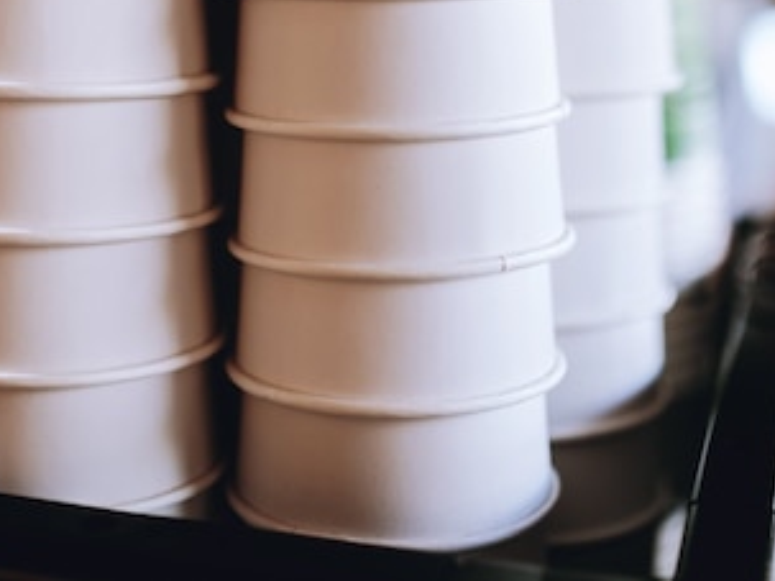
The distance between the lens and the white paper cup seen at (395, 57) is 48.8 cm.
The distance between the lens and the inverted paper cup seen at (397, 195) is 49.0 cm.
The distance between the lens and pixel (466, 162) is 49.2 cm.
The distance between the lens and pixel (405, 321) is 49.1 cm.
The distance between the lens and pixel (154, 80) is 50.5 cm.
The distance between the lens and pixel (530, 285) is 50.8 cm.
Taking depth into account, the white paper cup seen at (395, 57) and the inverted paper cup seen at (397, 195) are 3.6 cm apart.
